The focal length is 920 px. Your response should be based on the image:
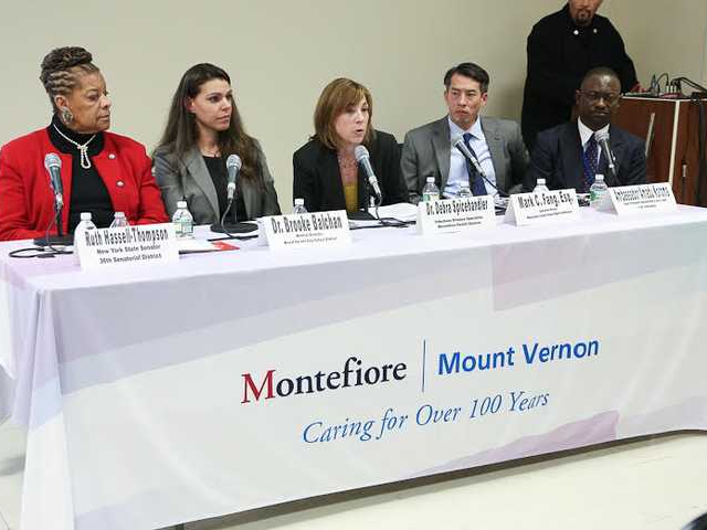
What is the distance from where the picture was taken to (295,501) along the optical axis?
256cm

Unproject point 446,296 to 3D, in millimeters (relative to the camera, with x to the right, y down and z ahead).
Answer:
(254, 86, 2493)

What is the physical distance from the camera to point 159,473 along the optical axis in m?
2.21

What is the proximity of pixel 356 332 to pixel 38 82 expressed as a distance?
2.79m

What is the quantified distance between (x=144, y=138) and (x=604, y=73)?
7.77ft

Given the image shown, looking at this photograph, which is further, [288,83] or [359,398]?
[288,83]

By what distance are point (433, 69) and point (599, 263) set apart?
3.02 m

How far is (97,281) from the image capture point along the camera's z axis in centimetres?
210

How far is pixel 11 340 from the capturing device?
2.41 metres

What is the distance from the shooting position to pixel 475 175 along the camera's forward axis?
376 cm

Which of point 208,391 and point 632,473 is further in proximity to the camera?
point 632,473

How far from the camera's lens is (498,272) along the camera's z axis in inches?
100

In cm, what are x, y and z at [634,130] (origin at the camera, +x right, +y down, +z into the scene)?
(154, -73, 504)

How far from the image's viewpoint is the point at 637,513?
8.19 ft

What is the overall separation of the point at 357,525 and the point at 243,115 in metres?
3.05

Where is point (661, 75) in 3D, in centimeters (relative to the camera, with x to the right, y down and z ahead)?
(202, -124, 605)

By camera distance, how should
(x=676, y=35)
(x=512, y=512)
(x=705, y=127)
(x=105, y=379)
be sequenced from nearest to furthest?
(x=105, y=379), (x=512, y=512), (x=705, y=127), (x=676, y=35)

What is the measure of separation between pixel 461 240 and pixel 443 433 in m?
0.55

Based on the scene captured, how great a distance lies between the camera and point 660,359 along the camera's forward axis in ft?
9.43

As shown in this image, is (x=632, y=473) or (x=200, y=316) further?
(x=632, y=473)

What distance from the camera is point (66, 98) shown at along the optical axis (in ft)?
9.41

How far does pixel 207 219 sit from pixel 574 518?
5.30 feet

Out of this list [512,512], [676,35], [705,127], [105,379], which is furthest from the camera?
[676,35]
